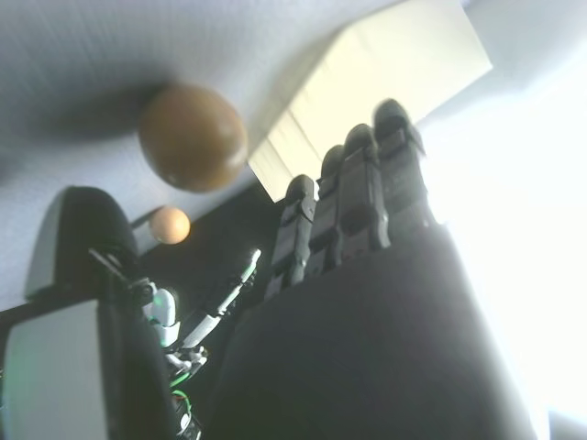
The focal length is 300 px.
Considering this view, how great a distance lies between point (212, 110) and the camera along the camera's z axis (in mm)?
112

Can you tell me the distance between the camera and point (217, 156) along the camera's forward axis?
115 mm

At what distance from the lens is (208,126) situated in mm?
110

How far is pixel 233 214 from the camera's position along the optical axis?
34.71 inches

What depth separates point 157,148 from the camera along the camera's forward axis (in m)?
0.109

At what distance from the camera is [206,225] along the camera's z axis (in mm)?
863
